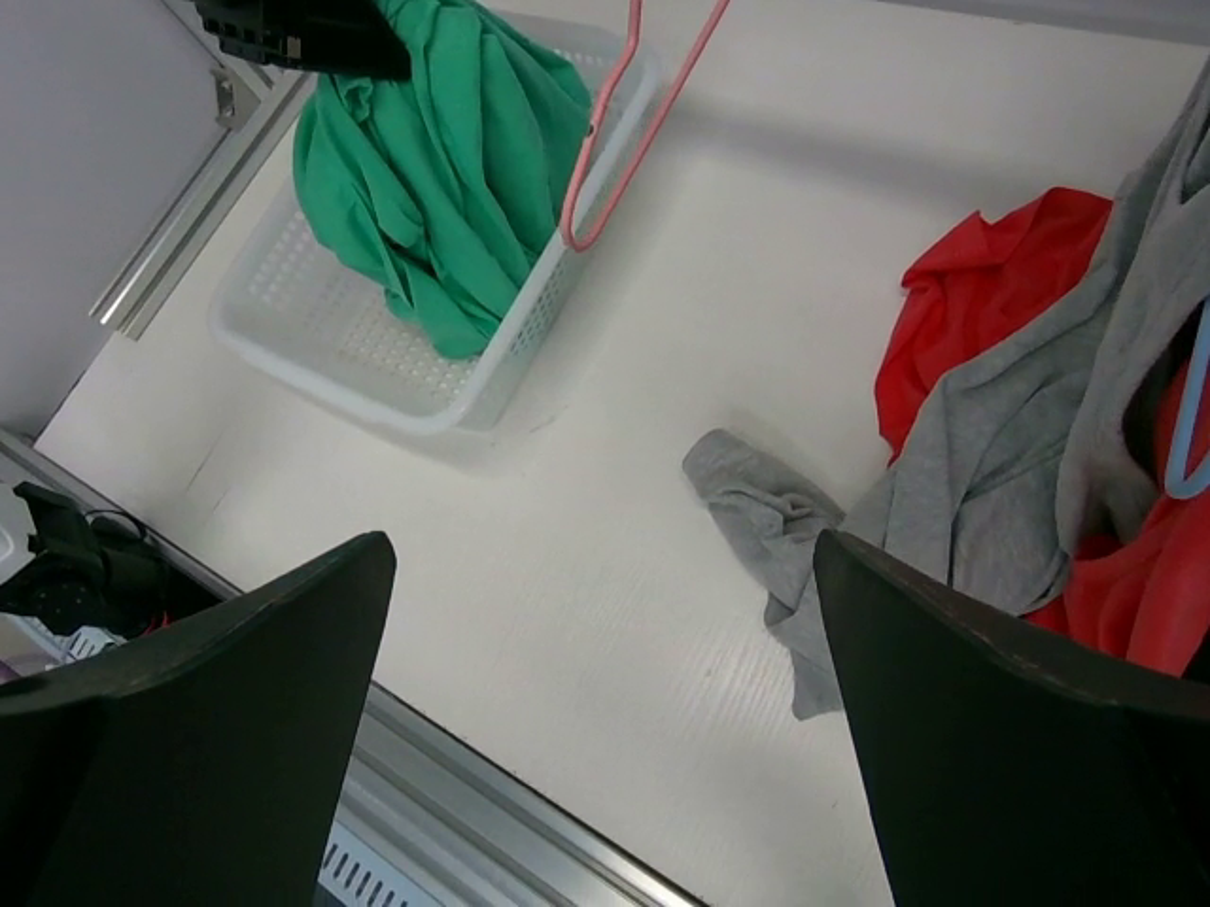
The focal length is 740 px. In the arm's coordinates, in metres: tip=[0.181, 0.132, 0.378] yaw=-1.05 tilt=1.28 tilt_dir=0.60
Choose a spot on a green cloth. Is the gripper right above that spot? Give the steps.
Green cloth: at (430, 178)
Going straight down, the gripper lands at: (748, 693)
Gap right in the picture ≈ -0.172 m
Gap up in the picture ≈ 0.314 m
Picture right, in the arm's axes = (cos(yaw), sin(yaw)) = (cos(-1.05), sin(-1.05)) = (0.498, -0.867)
Picture up, in the arm's axes = (-sin(yaw), cos(yaw)) = (0.867, 0.498)
Move = gap right × picture right + gap up × picture up = -0.172 × (0.498, -0.867) + 0.314 × (0.867, 0.498) = (0.187, 0.305) m
Goal = tip + move = (0.181, 0.132) + (0.187, 0.305) = (0.368, 0.437) m
Length of the move = √(0.187² + 0.305²) = 0.358 m
Lined up (within 0.02 m)? 0.358 ≥ 0.02, so no
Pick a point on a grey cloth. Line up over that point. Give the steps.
Grey cloth: at (1014, 463)
Going straight down, the gripper lands at: (748, 693)
Gap right in the picture ≈ 0.166 m
Gap up in the picture ≈ 0.121 m
Picture right, in the arm's axes = (cos(yaw), sin(yaw)) = (cos(-1.05), sin(-1.05)) = (0.498, -0.867)
Picture up, in the arm's axes = (-sin(yaw), cos(yaw)) = (0.867, 0.498)
Move = gap right × picture right + gap up × picture up = 0.166 × (0.498, -0.867) + 0.121 × (0.867, 0.498) = (0.188, -0.084) m
Goal = tip + move = (0.181, 0.132) + (0.188, -0.084) = (0.369, 0.048) m
Length of the move = √(0.188² + (-0.084)²) = 0.206 m
Lined up before moving (within 0.02 m)? 0.206 ≥ 0.02, so no
